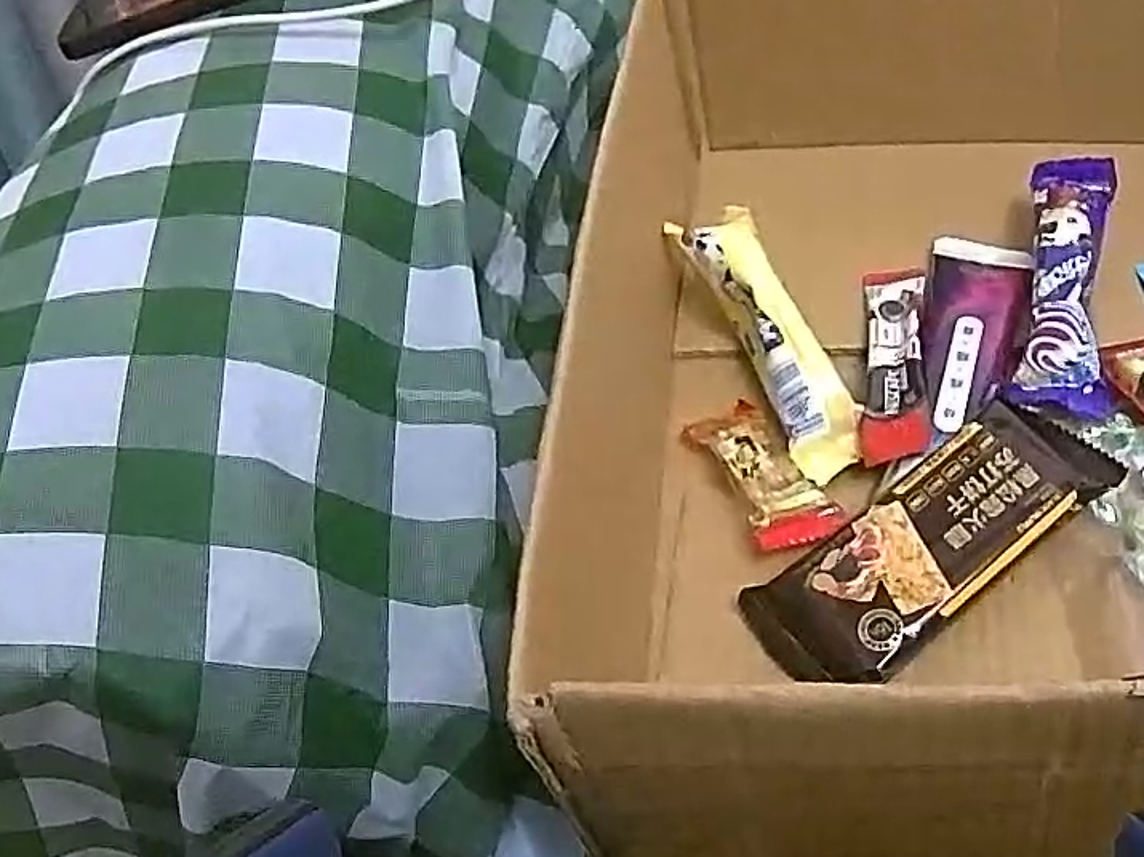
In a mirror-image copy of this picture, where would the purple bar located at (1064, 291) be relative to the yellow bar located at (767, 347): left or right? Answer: left
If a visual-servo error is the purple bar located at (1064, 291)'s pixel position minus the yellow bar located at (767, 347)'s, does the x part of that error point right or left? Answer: right
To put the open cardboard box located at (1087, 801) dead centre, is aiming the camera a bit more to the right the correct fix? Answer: yes
